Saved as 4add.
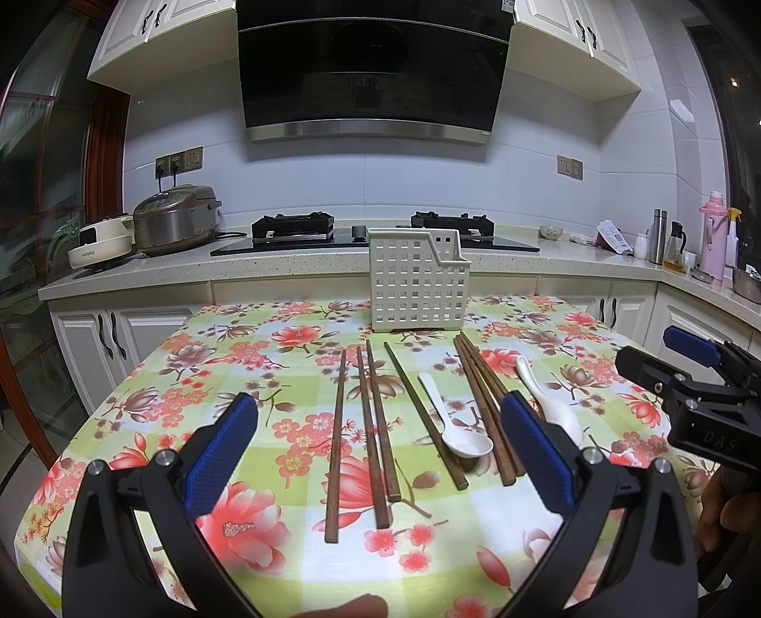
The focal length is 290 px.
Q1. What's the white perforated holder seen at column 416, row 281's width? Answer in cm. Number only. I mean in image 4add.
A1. 14.5

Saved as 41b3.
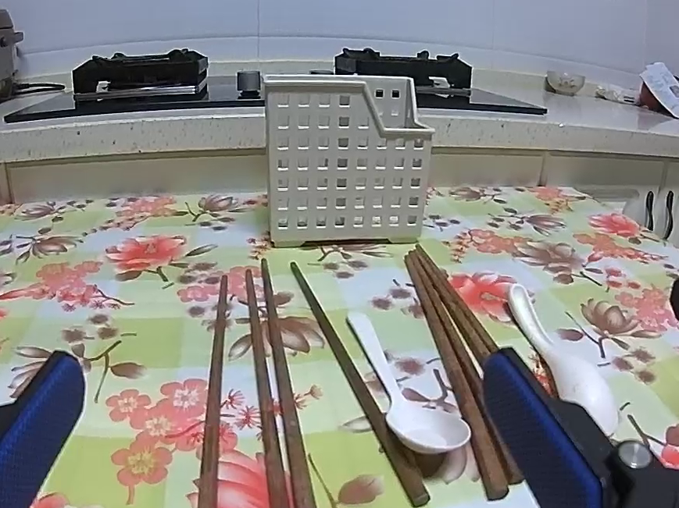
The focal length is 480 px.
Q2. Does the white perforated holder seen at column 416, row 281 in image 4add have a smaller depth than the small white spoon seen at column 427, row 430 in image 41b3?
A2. No.

